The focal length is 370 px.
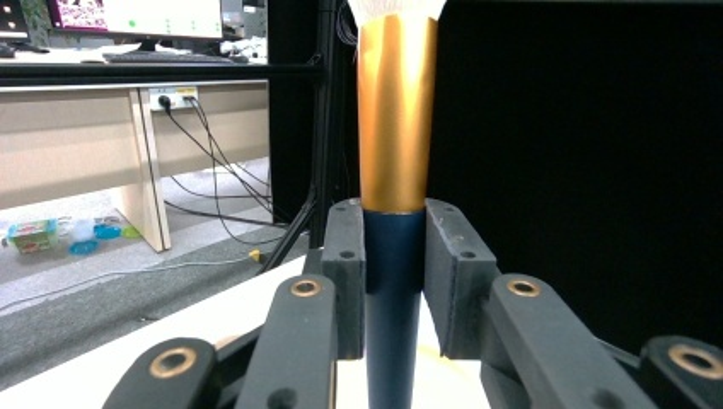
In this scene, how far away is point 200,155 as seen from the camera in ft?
5.016

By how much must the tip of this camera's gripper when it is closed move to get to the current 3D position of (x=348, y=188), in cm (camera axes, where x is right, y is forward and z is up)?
(-6.0, 131.2, 7.1)

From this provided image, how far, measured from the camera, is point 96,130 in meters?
1.238

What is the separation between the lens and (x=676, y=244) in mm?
633

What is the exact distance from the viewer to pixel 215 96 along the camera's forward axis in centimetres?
147.4

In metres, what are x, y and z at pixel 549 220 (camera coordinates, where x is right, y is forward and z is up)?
(0.395, 0.774, -0.033)

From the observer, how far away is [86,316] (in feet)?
4.021

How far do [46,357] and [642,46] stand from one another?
1621 millimetres

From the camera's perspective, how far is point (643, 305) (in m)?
0.688

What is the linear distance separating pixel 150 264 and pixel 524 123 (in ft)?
4.795

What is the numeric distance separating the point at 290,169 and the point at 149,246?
2.468ft

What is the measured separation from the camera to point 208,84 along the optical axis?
56.14 inches

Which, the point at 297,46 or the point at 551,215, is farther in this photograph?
the point at 297,46

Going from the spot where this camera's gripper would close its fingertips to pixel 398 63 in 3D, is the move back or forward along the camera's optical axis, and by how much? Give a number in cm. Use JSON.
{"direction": "back", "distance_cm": 3.6}

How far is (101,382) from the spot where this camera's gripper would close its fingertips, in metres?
0.317

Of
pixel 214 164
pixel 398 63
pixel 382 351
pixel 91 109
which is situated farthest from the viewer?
pixel 214 164

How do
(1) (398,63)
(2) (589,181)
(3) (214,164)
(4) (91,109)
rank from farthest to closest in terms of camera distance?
(3) (214,164), (4) (91,109), (2) (589,181), (1) (398,63)

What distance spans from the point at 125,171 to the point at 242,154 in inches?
18.47

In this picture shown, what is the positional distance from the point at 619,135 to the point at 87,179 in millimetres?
1549

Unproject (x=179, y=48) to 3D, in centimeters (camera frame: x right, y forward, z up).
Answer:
(-80.8, 163.4, 69.6)

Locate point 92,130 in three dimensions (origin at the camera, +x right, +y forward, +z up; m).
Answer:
(-0.901, 1.231, 0.250)

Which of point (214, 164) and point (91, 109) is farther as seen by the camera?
point (214, 164)

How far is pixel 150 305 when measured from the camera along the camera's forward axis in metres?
1.297

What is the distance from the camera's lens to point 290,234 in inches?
55.65

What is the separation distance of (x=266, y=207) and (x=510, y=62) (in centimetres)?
150.7

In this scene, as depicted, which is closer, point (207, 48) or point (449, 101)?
point (449, 101)

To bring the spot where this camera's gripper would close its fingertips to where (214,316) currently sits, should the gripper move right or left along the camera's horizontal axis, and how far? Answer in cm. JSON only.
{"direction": "left", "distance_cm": 15.8}
